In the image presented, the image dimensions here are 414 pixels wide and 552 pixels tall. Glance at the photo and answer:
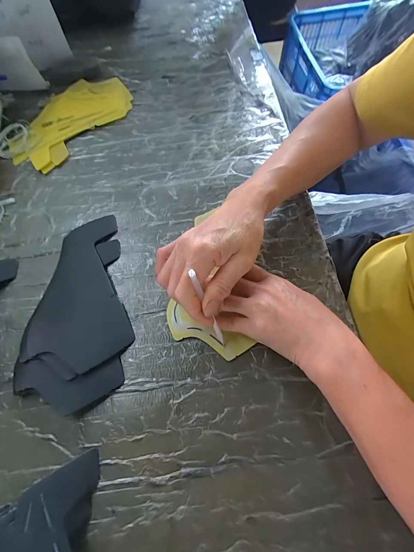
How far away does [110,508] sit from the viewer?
23.5 centimetres

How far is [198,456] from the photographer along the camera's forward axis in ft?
0.808

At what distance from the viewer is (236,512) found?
0.225 meters

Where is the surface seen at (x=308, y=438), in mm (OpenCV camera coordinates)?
(96, 154, 246)

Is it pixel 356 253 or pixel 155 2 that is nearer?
pixel 356 253

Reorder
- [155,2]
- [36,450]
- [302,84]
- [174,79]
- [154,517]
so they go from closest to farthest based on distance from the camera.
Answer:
[154,517] < [36,450] < [174,79] < [155,2] < [302,84]

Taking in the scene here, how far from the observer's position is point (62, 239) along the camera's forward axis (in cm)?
35.2

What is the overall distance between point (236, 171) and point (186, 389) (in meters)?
0.297

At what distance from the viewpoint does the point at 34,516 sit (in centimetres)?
21.2

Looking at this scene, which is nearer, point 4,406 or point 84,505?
point 84,505

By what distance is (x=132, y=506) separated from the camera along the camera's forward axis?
0.768ft

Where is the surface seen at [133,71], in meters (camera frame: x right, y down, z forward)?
(-0.134, -0.373, 0.482)

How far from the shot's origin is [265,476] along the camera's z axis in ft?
0.773

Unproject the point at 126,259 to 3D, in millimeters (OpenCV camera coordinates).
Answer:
(-103, -21, 338)

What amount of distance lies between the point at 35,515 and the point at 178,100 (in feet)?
1.808

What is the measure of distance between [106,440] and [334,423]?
22.1 centimetres

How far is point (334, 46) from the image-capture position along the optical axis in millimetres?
881

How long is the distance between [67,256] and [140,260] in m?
0.096

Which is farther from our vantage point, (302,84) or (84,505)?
(302,84)

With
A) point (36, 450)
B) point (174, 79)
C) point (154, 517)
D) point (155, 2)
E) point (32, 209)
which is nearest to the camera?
point (154, 517)

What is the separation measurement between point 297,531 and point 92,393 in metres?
0.220

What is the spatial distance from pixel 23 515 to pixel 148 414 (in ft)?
0.377

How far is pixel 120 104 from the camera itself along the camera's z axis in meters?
0.438
